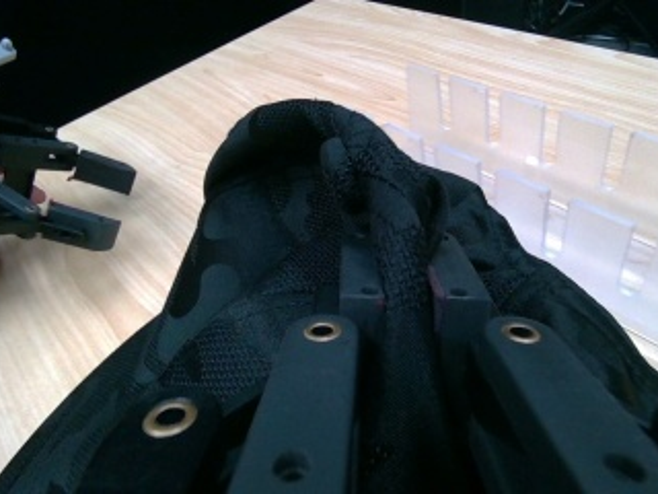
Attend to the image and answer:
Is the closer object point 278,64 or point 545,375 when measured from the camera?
point 545,375

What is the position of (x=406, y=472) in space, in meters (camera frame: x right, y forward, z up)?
(0.012, 0.071, -0.036)

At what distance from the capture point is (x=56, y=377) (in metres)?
0.267

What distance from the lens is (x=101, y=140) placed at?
456 mm

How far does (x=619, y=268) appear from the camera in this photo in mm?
195

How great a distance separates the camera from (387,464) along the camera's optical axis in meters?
0.071

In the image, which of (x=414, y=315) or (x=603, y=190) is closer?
(x=414, y=315)

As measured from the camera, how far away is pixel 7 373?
0.277 m

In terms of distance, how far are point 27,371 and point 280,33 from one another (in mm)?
465

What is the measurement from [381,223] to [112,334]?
0.804ft

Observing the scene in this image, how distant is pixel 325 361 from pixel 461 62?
43.9 cm

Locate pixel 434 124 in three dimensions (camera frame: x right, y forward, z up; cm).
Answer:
(7.7, 31.9, 8.9)

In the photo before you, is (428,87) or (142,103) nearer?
(428,87)

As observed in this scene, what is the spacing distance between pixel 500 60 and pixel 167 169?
12.96 inches

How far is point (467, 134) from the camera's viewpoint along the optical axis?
0.301 metres

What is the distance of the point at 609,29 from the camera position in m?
1.467

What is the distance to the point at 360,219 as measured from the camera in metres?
0.098
